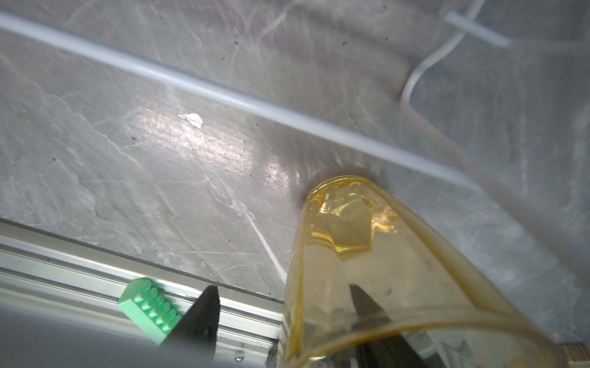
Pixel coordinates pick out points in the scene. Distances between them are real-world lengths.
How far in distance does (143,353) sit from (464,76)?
1.181 ft

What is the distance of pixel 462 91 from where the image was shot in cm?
10.9

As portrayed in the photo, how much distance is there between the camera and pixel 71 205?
0.145 metres

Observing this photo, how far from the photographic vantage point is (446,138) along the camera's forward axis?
120mm

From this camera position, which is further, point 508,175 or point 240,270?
point 240,270

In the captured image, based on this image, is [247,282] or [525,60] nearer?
[525,60]

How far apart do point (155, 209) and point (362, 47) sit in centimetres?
15.9

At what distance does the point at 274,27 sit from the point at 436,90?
88 millimetres

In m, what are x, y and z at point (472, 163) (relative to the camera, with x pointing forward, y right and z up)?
(0.126, 0.112, 0.008)

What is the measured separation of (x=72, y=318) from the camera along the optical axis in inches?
8.00

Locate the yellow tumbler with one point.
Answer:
(367, 238)

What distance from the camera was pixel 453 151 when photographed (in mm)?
123

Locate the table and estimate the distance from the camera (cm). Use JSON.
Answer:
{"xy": [160, 143], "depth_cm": 12.4}

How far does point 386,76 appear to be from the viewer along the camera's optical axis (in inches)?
4.18

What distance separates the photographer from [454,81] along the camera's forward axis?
106 mm

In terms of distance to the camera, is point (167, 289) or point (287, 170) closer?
point (287, 170)

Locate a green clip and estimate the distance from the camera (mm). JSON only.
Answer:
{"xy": [150, 306], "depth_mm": 172}

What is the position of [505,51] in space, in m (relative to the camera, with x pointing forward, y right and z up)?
(0.101, 0.106, 0.058)

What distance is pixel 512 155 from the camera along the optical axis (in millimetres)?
123

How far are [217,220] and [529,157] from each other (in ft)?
0.658
